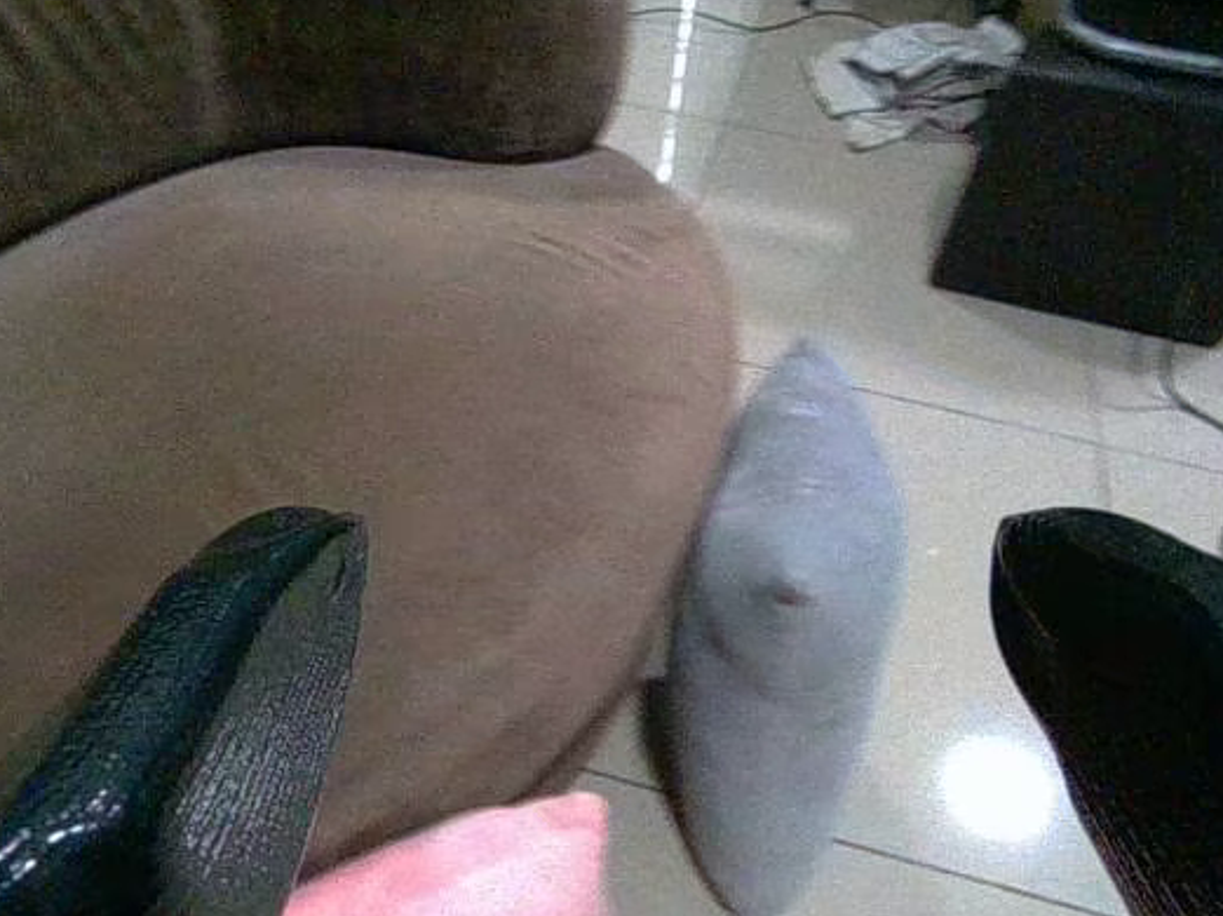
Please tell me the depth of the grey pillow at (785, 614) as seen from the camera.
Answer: 53.0 centimetres.
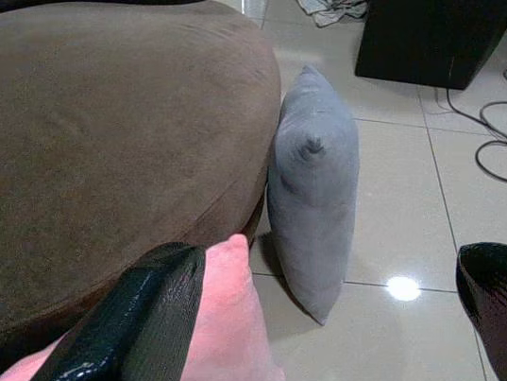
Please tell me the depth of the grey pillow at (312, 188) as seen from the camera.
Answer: 53.9 centimetres.
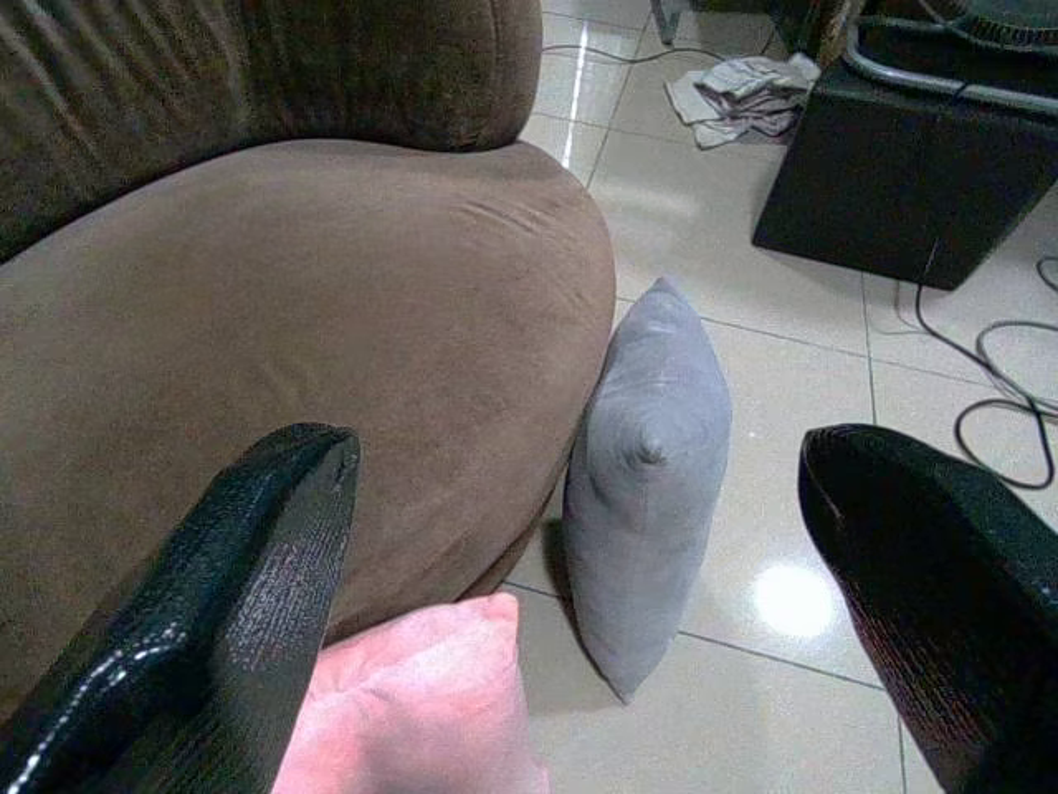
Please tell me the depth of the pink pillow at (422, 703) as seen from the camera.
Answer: 43.9 centimetres.
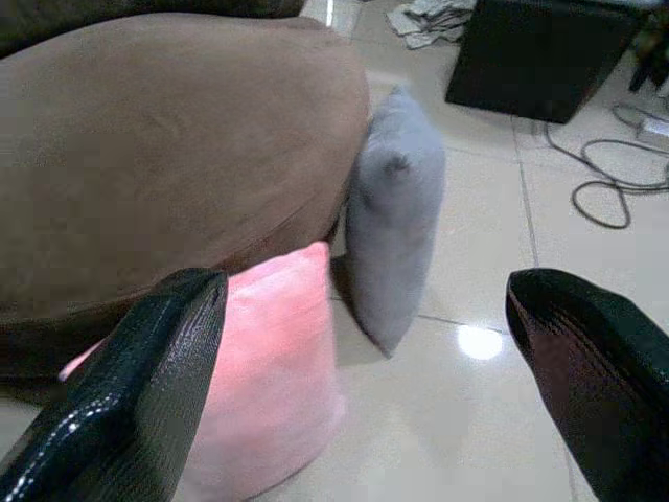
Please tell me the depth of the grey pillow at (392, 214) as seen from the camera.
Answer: 59.0 centimetres.
